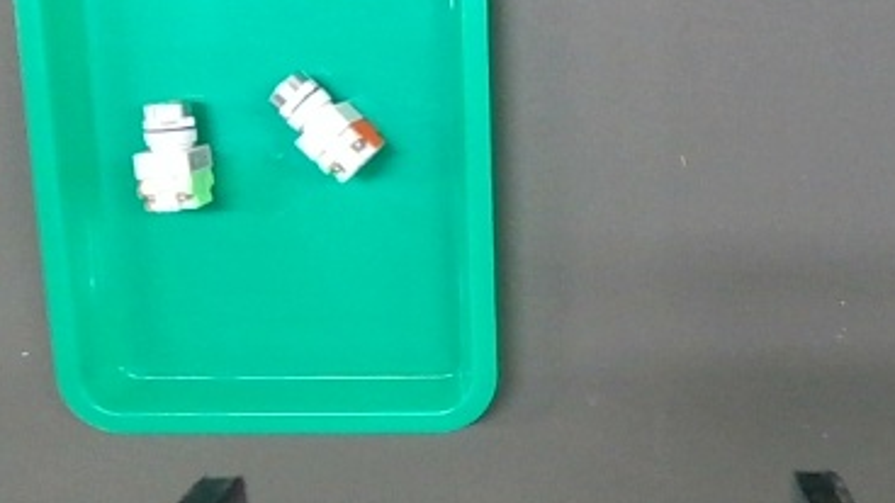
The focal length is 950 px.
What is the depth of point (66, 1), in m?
0.542
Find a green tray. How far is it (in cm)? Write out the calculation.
Position in the image: (310, 304)
Edge pixels: (32, 151), (489, 140)
Apparent span = sqrt((489 - 32)^2 + (151 - 140)^2) = 457 px
True span: about 26.5 cm
Distance from the camera = focal length * true span / apparent span = 950 * 26.5 / 457 = 55.1 cm
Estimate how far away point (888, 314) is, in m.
0.579
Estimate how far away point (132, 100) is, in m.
0.560
